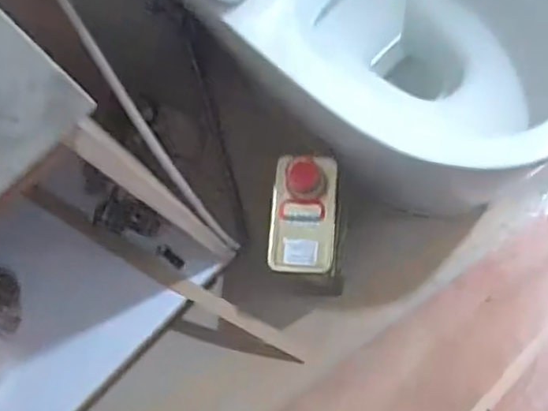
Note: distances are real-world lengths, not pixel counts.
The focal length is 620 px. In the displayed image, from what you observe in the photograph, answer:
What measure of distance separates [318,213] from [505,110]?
0.940 ft

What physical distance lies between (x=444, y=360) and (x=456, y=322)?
64 millimetres

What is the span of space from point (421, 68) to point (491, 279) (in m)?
0.360

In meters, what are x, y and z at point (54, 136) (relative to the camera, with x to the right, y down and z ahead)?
(-0.146, -0.046, 0.470)

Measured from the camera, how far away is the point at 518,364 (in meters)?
0.926

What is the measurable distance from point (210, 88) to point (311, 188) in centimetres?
33.8

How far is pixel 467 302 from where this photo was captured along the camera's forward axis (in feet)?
3.171

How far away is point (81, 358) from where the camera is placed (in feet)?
3.287

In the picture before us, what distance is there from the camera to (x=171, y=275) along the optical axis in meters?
1.004

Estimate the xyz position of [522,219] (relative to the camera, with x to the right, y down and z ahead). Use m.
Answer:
(0.411, 0.022, 0.981)

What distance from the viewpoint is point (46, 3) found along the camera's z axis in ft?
2.428

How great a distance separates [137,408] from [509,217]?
26.65 inches

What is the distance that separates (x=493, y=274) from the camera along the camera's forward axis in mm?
970

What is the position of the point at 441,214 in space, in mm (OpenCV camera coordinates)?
(278, 14, 1001)

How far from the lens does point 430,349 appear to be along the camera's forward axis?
0.960 meters

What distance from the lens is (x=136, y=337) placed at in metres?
1.010

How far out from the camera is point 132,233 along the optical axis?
1.010m

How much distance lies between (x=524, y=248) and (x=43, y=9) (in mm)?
740
